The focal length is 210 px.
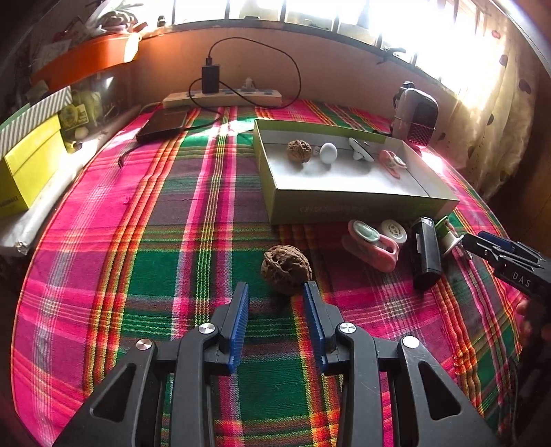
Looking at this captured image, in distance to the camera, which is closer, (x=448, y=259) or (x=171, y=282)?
(x=171, y=282)

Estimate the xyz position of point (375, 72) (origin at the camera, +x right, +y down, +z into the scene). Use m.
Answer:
(0.287, -0.462, 0.426)

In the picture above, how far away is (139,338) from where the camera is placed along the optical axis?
9.9 cm

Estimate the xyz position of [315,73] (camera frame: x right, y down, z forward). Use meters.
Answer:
(0.107, -0.426, 0.439)

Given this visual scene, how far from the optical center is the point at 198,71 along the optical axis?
15.61 inches

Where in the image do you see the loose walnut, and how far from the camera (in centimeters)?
(287, 268), 11.9 centimeters

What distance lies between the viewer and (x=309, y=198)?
15.2 cm

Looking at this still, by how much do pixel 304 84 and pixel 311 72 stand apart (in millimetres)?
42

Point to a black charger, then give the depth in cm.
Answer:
(210, 78), 34.3 cm

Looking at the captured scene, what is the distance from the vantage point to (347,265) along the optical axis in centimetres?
15.4

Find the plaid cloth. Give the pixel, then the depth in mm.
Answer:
(155, 241), 147 mm

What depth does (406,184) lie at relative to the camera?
0.252m

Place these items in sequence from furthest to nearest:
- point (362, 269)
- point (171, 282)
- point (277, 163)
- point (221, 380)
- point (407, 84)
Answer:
point (407, 84)
point (277, 163)
point (362, 269)
point (171, 282)
point (221, 380)

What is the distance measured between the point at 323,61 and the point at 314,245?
1.752ft

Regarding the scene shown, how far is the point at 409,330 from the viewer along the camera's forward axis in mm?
121

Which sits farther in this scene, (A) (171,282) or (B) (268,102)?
(B) (268,102)

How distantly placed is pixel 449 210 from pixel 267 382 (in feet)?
0.889

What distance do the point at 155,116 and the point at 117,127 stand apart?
11.4 centimetres

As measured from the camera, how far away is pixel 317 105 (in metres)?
0.466

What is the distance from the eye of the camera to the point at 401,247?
0.155 metres
